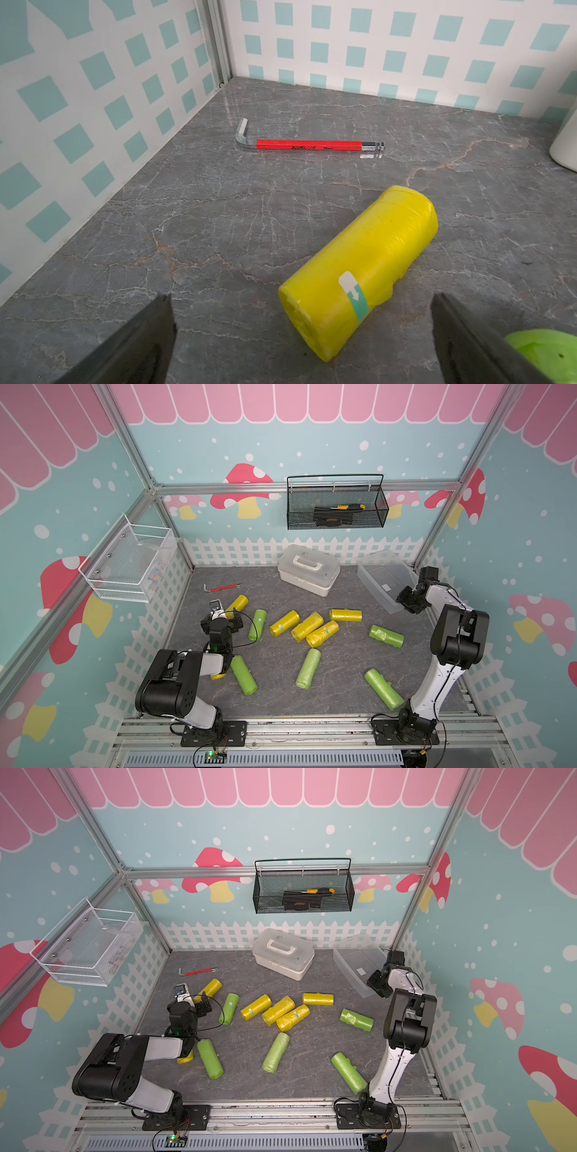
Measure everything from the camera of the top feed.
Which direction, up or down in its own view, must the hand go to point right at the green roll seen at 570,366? Down.
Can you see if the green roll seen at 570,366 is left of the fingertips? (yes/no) No.
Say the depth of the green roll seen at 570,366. 5.2 inches.
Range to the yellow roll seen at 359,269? 6.6 inches.
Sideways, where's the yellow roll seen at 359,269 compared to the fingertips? 1.5 inches to the right.
